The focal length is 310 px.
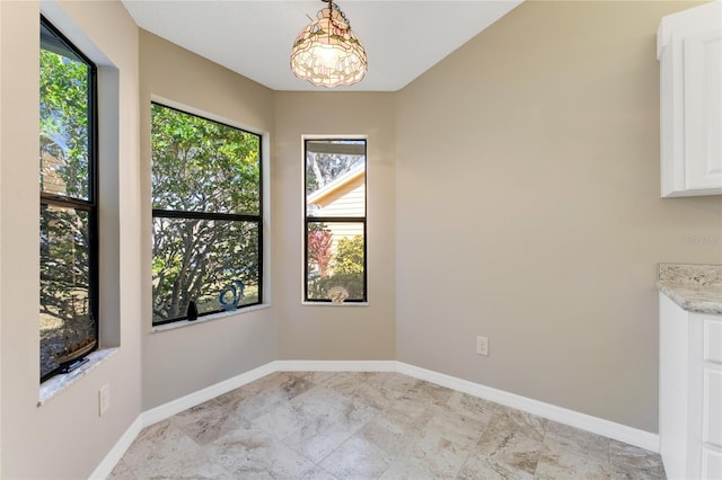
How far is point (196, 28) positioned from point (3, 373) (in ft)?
6.76

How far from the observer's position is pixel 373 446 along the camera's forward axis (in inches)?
69.1

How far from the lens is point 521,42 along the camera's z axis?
2094 mm

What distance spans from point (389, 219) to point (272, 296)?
4.18ft

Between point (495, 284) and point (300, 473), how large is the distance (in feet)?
5.55

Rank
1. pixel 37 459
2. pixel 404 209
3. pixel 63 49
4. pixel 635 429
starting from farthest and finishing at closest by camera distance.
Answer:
pixel 404 209 > pixel 635 429 > pixel 63 49 > pixel 37 459

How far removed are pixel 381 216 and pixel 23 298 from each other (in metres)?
2.23

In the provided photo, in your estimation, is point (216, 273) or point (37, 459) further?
point (216, 273)

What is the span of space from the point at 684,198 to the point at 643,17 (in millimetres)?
1036

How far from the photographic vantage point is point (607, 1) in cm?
179

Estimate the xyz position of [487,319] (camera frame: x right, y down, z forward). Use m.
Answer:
(0.94, 0.59, 2.27)

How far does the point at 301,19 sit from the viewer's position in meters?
1.96

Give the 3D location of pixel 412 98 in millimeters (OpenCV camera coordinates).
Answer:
(445, -1226, 2656)

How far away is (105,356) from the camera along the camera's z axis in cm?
161

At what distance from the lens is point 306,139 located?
112 inches

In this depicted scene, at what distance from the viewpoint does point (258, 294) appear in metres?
2.77

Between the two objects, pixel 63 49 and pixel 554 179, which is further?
pixel 554 179

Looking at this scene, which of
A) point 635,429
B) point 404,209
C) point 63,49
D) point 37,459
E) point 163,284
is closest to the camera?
point 37,459

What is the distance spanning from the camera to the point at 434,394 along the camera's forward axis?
2.34 metres

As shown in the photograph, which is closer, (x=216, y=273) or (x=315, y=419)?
(x=315, y=419)

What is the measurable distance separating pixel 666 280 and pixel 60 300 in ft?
10.2

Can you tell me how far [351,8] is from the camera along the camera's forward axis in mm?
1902

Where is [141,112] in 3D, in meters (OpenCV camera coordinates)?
(-1.41, -0.82, 1.97)
